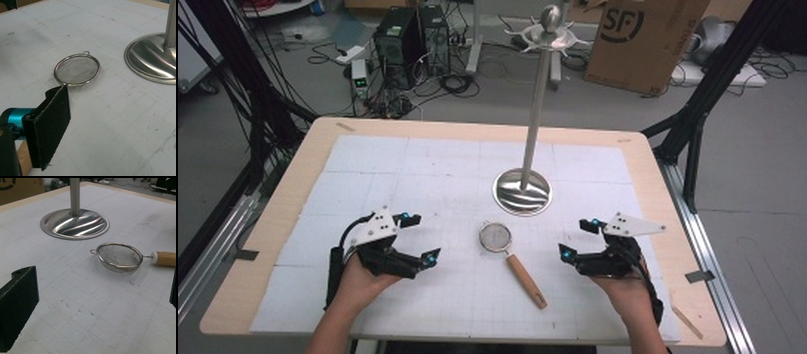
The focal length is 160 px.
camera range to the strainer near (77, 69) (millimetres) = 272
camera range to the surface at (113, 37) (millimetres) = 327
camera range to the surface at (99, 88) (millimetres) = 229
